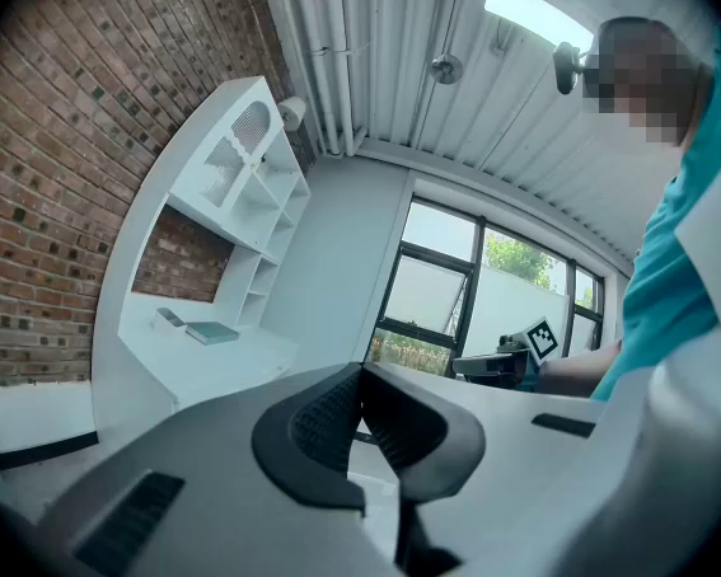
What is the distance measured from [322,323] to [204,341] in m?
1.092

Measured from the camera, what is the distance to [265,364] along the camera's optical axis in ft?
2.809

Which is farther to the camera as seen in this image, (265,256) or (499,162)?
(499,162)

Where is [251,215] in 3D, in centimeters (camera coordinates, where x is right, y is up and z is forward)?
(-76.5, 49.9, 118.0)

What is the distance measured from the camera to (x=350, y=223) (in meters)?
1.874

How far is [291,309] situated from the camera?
176.5 cm

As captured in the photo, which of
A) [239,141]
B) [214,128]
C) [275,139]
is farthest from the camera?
[275,139]

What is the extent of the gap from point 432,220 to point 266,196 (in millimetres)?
1897

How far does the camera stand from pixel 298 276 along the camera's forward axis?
5.915ft

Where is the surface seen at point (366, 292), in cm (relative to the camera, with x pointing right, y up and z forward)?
(5.9, -4.2, 178.3)

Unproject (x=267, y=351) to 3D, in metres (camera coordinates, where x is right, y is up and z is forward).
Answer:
(-0.524, -0.364, 1.021)

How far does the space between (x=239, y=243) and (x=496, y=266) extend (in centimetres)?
270.5

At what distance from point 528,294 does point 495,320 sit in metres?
0.674

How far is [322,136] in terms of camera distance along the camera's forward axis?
63.19 inches

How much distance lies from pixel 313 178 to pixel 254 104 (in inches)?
56.22

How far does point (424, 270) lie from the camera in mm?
2146

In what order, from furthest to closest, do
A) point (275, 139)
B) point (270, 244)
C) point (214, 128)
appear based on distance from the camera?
point (270, 244), point (275, 139), point (214, 128)

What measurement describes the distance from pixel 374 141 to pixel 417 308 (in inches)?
79.29

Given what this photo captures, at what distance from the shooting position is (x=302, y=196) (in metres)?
1.532

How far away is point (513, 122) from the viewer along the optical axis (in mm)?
1099

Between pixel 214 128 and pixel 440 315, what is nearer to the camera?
pixel 214 128

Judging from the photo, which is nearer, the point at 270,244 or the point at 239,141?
the point at 239,141

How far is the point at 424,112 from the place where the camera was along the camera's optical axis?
4.491 feet
